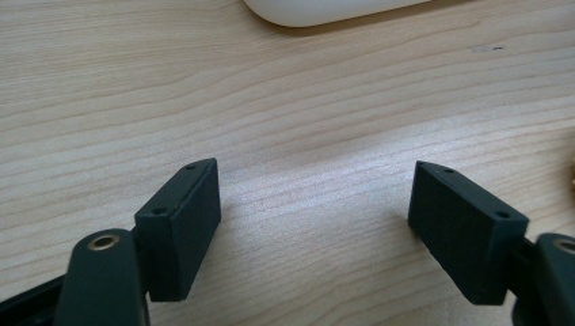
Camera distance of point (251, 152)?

0.12m

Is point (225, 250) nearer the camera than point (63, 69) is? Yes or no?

yes

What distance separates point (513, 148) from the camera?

0.12m

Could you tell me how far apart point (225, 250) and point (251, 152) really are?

0.04m

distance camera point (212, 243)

0.10m

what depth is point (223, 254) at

0.10m

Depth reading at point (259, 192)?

0.11m

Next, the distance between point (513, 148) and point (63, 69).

0.21m

